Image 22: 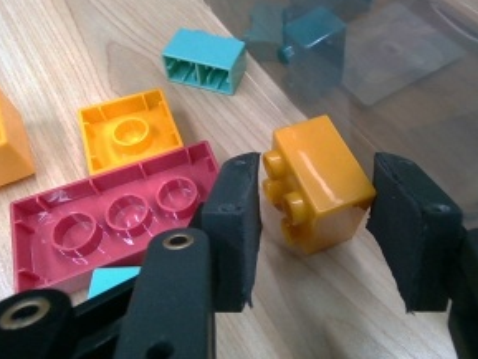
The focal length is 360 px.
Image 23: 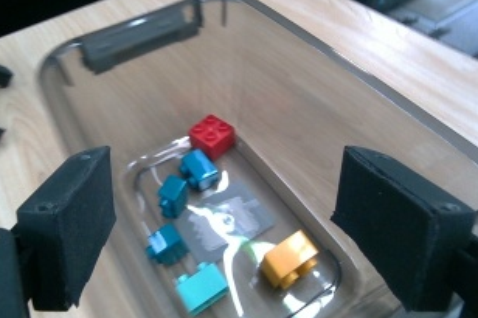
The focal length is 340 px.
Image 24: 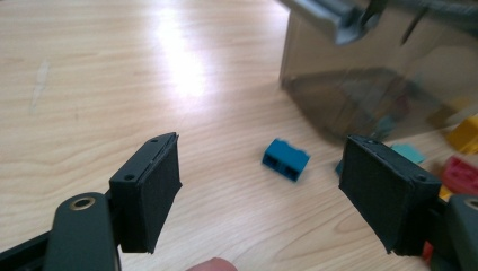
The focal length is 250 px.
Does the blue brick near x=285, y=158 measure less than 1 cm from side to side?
No

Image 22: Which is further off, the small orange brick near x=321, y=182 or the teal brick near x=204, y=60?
That would be the teal brick.

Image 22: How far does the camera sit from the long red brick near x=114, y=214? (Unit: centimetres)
11.6 cm, roughly.

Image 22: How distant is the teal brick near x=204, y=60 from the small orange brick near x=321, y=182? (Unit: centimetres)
9.0 cm or so.

